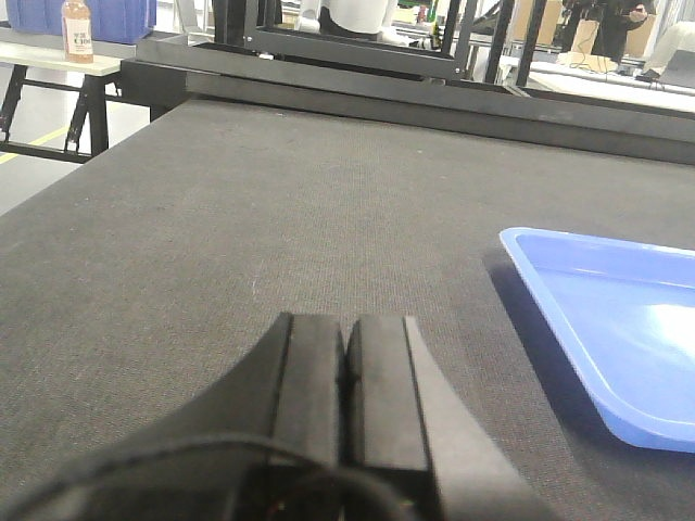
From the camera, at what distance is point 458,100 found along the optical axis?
94.1 centimetres

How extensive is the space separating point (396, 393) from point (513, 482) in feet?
0.074

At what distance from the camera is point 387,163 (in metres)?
0.754

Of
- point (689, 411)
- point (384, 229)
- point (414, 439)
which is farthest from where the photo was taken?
point (384, 229)

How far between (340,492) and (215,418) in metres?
0.020

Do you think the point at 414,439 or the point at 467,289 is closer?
the point at 414,439

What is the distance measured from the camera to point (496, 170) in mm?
788

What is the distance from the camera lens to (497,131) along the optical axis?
0.957 metres

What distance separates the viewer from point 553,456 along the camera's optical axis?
284 millimetres

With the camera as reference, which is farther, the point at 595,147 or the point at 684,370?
the point at 595,147

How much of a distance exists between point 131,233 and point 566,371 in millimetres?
354

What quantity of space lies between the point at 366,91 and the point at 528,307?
2.001ft

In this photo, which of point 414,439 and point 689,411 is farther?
point 689,411

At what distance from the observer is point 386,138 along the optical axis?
870 mm

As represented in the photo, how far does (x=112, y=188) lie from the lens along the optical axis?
1.813ft

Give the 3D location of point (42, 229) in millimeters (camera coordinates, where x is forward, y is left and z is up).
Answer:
(451, 243, 6)

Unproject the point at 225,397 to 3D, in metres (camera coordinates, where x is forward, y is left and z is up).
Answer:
(0.081, 0.016, -0.024)

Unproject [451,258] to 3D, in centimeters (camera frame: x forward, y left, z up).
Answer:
(49.4, -10.7, -2.0)

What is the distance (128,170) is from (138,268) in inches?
9.29

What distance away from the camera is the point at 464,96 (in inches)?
37.20

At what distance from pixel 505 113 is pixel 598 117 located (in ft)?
0.533

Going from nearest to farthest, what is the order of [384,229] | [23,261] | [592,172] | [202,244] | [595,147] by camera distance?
[23,261], [202,244], [384,229], [592,172], [595,147]

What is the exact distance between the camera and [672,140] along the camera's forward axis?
3.136ft
